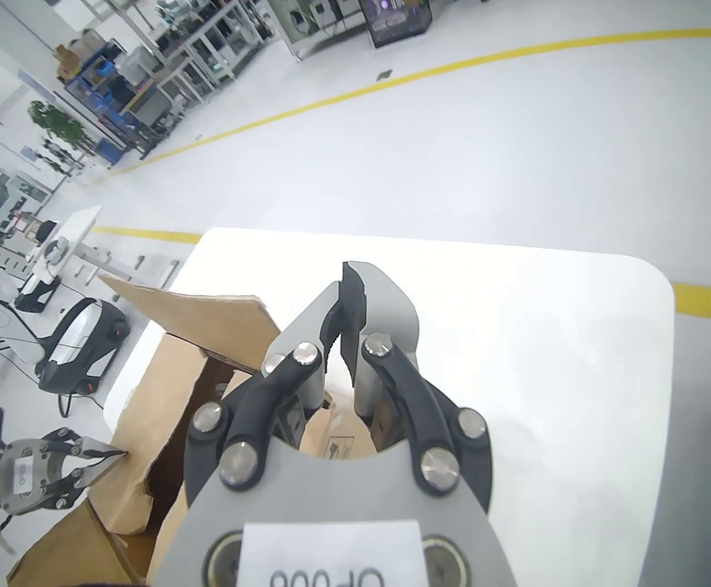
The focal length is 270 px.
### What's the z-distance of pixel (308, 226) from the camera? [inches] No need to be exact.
The camera is 62 inches from pixel (308, 226).

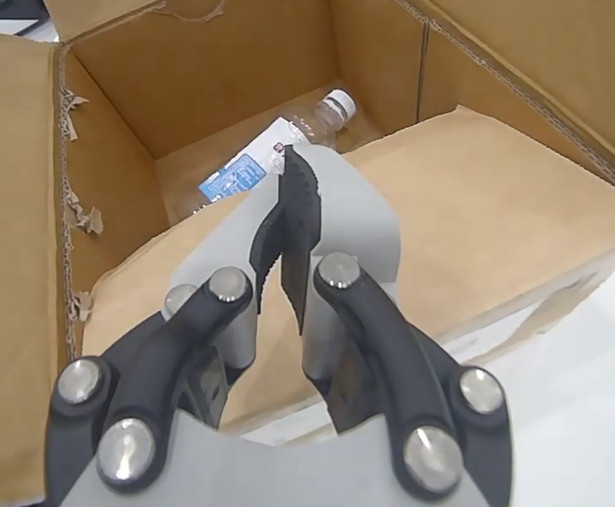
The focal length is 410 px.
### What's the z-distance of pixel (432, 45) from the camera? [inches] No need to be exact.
The camera is 9 inches from pixel (432, 45).

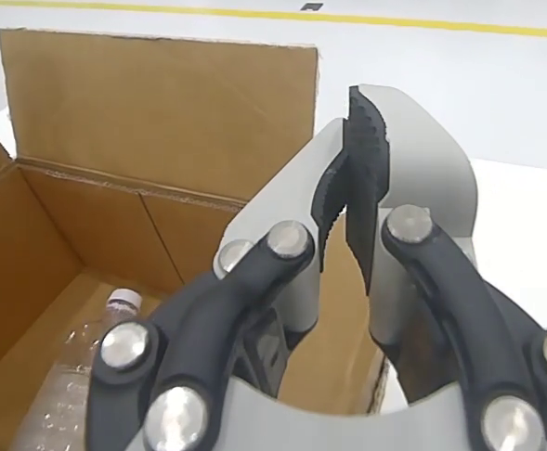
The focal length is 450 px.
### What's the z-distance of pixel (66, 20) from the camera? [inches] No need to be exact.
The camera is 113 inches from pixel (66, 20).

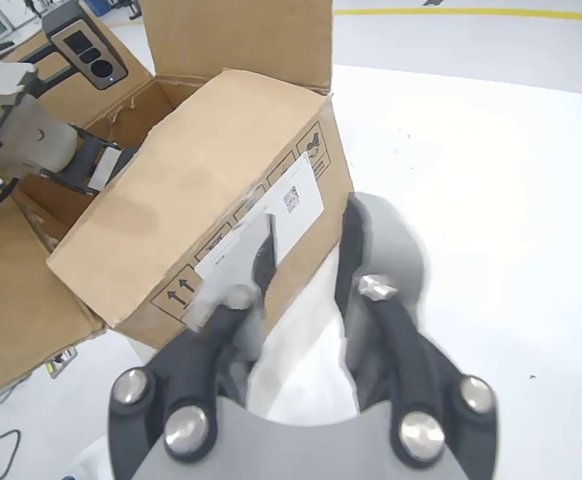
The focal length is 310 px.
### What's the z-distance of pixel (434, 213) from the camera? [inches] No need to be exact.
The camera is 13 inches from pixel (434, 213).

